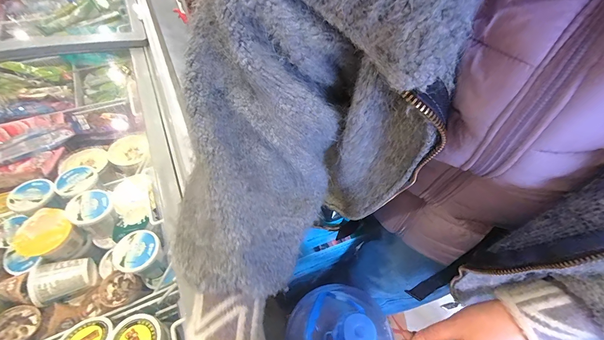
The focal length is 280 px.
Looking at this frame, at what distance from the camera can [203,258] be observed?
0.790 ft

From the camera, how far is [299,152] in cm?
24.3

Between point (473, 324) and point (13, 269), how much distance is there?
2.395 ft

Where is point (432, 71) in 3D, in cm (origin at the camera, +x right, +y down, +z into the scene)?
(6.9, -5.2, 14.7)

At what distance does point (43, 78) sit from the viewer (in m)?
0.846

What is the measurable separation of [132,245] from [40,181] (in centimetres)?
24.1

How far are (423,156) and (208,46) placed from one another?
0.194 m

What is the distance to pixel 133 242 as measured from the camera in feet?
1.537

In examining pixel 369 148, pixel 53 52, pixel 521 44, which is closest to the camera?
pixel 521 44

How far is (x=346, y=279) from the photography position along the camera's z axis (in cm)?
75.4

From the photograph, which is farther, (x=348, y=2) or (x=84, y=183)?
(x=84, y=183)

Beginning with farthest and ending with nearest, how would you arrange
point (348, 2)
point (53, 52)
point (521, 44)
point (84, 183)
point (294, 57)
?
point (53, 52), point (84, 183), point (294, 57), point (348, 2), point (521, 44)

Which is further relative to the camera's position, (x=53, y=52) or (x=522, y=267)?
(x=53, y=52)

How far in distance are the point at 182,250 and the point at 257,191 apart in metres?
0.093

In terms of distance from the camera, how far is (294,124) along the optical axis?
22.5cm

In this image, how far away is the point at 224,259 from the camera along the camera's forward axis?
0.744ft

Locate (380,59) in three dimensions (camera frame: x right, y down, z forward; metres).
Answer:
(0.045, -0.063, 0.159)

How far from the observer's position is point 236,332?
0.859 ft

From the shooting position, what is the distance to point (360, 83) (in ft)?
0.656

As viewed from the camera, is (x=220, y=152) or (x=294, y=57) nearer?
(x=294, y=57)

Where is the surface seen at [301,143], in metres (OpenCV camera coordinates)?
(0.000, -0.022, 0.238)

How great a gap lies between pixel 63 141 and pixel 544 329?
902mm

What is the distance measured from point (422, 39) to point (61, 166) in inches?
29.87
